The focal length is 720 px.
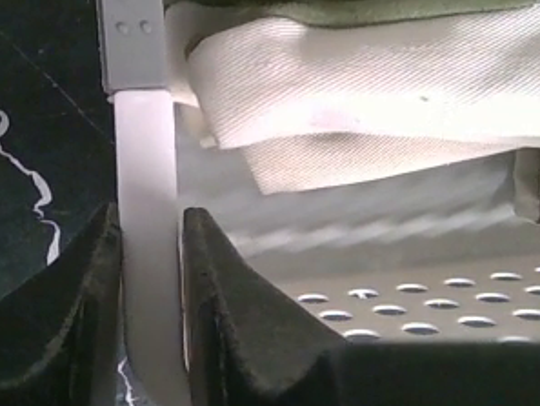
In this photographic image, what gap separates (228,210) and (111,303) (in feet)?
0.345

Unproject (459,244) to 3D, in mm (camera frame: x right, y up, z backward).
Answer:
(56, -12, -227)

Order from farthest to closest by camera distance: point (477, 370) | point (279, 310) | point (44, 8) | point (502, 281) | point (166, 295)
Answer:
point (502, 281) → point (44, 8) → point (166, 295) → point (279, 310) → point (477, 370)

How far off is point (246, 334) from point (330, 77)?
0.067 meters

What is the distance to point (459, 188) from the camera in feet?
0.743

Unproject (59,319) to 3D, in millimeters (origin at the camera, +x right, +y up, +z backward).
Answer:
(-26, -14, -85)

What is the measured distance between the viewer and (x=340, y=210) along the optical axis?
0.220m

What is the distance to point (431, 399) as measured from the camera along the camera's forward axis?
3.5 centimetres

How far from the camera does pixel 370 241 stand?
223 millimetres

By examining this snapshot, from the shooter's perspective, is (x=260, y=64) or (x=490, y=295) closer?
(x=260, y=64)

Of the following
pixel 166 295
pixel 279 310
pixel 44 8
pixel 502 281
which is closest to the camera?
pixel 279 310

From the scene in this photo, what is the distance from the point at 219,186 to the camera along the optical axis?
0.690 ft

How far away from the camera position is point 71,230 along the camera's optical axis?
8.11 inches

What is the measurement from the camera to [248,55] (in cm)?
13.6

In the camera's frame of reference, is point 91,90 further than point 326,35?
Yes

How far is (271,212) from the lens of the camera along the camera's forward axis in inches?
8.50

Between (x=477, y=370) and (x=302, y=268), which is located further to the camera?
(x=302, y=268)

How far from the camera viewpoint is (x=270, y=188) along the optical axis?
0.180 metres

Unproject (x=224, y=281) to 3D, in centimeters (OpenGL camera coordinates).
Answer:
(-0.7, -1.1, -10.3)

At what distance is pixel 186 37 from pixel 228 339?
0.078 metres

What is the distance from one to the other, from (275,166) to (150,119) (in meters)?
0.056

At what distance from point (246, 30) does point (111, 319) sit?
6.2 cm
